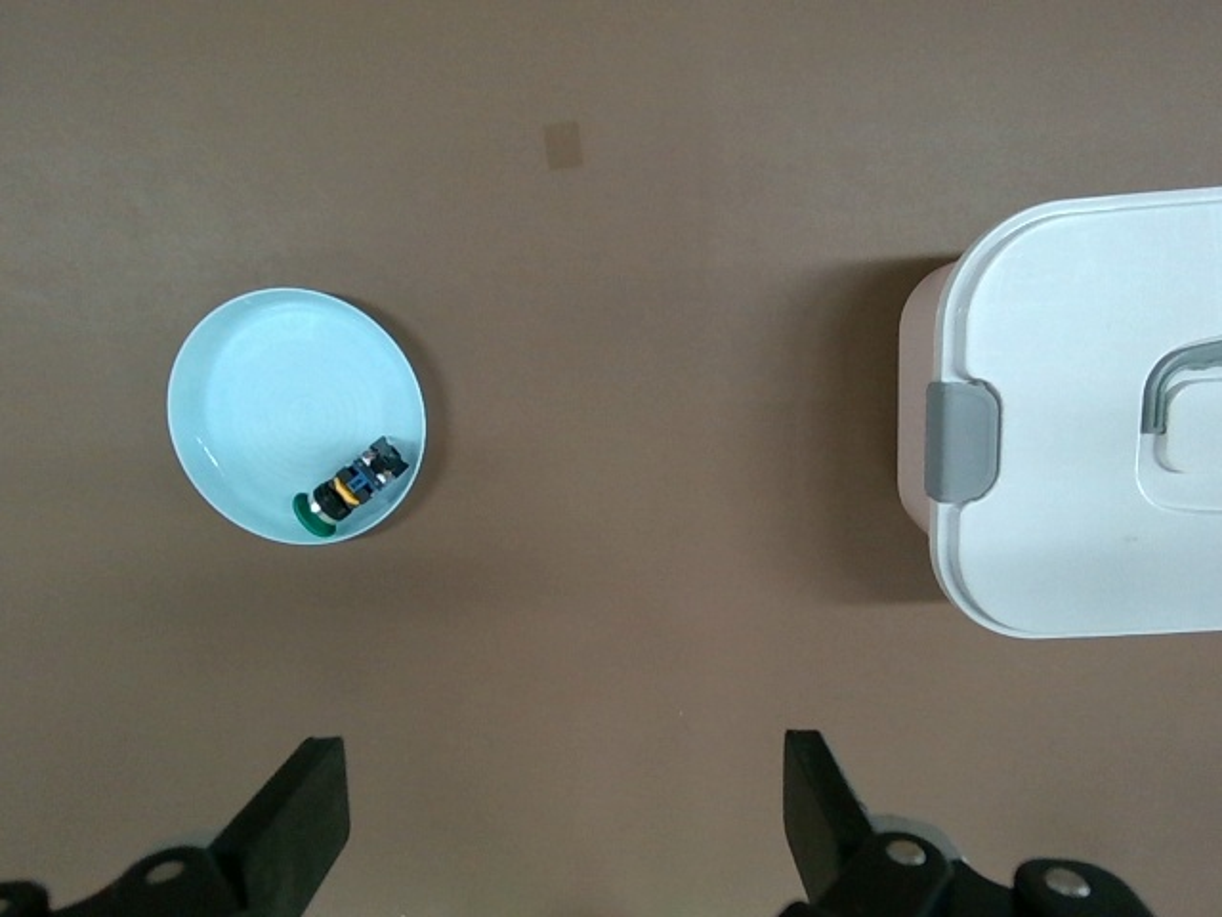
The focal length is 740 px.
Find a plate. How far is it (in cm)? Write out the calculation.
Location: (291, 381)
Edge pixels: (168, 416), (424, 416)
Apparent size = 424 - 168 = 256 px
True size ≈ 18.3 cm
Distance = focal length × true size / apparent size = 740 × 18.3 / 256 = 52.9 cm
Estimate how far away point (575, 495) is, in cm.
55.5
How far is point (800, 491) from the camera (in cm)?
55.3
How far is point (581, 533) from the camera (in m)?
0.561
